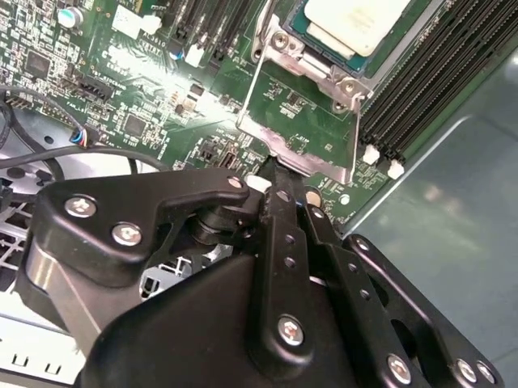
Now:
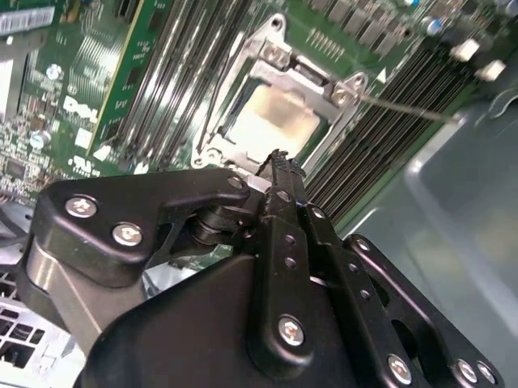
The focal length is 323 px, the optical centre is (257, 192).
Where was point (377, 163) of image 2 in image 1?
[472, 58]
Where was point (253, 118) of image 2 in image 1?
out of view
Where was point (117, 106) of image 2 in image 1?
out of view
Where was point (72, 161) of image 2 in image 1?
[106, 53]
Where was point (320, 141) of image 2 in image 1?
[408, 25]
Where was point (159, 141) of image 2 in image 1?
[215, 24]
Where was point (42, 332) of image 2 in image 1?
hidden
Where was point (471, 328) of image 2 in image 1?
out of view
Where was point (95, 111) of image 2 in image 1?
out of view
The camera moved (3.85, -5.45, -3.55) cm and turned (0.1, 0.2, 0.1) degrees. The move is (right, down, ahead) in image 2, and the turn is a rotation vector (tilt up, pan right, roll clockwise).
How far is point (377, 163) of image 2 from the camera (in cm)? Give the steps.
Match in image 1: (472, 58)
Lens distortion: small
With the camera's turn undone = (472, 58) rotated by (-0.1, -0.2, -0.1) degrees = (470, 59)
Shift in y = 59 - 163 = -104 px
Pixels from centre = 59 - 192 = -133 px
Depth = (focal length * move down - pixels from centre * move ahead) / shift = (323 * (-5.45) - (-133) * (-3.55)) / (-104) = (-1760.35 - 472.15) / (-104) = -2232.5 / (-104) = 21.5 cm
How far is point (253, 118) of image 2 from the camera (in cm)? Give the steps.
Match in image 1: out of view, so can't triangulate
Depth ~ 18.5 cm
